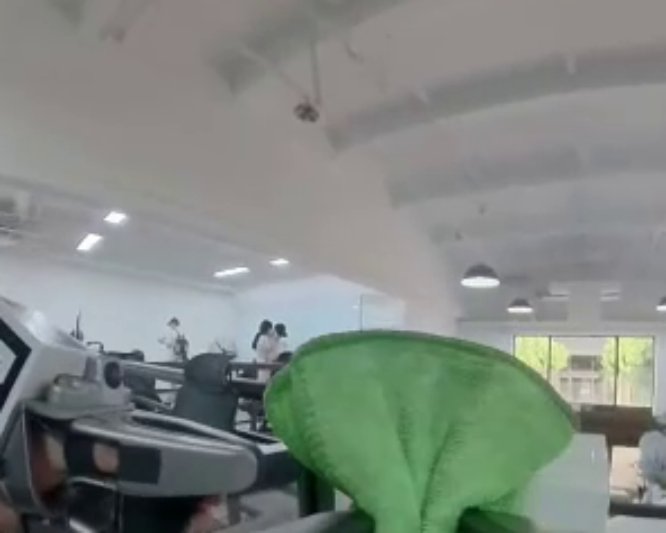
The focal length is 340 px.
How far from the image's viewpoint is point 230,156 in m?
3.195

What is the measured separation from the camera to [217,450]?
171mm

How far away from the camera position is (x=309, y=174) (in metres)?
3.850

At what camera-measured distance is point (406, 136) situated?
3.802 meters

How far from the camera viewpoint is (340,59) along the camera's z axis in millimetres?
2967

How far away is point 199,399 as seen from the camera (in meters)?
1.406

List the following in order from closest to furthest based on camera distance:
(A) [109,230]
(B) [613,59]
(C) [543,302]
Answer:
(B) [613,59], (A) [109,230], (C) [543,302]

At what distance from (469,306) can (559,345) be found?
2072mm

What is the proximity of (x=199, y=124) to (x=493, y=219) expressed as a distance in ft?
13.168

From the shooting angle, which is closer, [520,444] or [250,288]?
[520,444]

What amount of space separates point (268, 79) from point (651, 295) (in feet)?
22.268

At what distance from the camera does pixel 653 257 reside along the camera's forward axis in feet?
13.917

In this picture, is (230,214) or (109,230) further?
(109,230)

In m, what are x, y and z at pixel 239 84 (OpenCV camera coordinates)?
(-0.900, -1.689, 3.163)

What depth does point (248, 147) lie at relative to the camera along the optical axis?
3.327 m

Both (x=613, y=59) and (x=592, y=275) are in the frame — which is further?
(x=592, y=275)

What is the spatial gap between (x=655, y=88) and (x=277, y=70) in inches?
138.17

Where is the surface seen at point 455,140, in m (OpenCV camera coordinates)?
(1.323, -1.481, 3.705)

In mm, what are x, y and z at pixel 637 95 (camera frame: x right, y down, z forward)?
(2796, -1892, 2438)

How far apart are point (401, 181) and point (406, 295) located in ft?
5.650

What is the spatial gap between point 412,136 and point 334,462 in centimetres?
409.2

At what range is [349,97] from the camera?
3.394 m

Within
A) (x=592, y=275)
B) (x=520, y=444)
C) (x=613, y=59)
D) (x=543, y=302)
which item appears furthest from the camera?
(x=543, y=302)
